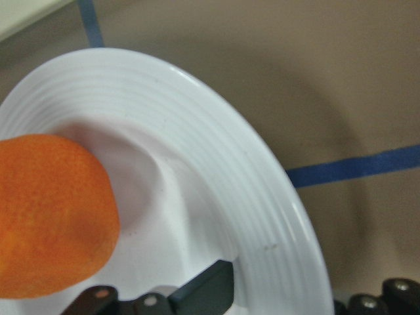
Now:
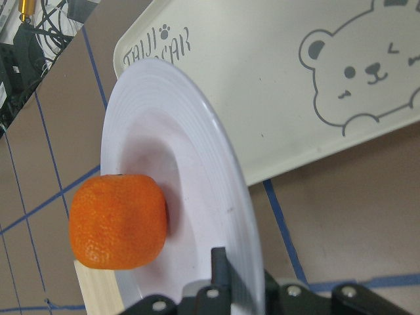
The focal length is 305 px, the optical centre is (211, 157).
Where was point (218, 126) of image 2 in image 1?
moved
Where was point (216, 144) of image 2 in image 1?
moved
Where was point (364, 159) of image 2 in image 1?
out of view
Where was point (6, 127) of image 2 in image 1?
out of view
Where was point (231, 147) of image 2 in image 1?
moved
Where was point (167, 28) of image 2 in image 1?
out of view
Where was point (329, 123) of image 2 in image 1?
out of view
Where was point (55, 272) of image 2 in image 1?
out of view
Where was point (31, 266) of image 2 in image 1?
out of view
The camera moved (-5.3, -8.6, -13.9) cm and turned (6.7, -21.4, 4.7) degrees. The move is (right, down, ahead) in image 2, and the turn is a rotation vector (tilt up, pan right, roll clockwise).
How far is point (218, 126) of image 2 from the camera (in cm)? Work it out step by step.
Match in image 1: it moved, so can't triangulate
Depth ~ 12.1 cm
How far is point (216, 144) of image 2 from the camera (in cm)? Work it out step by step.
Match in image 1: it moved, so can't triangulate
Depth ~ 12.2 cm
